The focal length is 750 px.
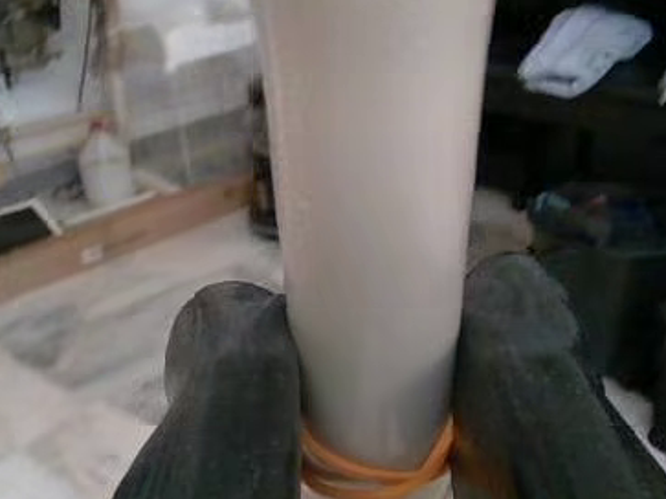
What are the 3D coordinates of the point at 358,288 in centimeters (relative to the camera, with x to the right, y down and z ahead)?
(0.3, 0.4, 7.8)

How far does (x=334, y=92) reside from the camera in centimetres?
6.8

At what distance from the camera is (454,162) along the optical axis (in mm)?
74

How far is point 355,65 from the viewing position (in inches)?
2.62

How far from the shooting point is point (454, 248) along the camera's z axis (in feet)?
0.261

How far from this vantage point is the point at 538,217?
51.18 inches

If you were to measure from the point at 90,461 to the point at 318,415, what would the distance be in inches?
48.37

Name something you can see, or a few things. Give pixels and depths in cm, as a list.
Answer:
- beige broom handle (367, 189): 7.2 cm

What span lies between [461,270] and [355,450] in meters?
0.025

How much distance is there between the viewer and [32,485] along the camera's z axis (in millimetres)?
1161

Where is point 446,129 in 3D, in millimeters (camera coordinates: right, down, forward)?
(11, -11, 72)

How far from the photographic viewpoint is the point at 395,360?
0.082 m

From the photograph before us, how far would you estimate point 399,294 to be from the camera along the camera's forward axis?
78 mm

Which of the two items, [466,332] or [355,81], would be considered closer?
[355,81]
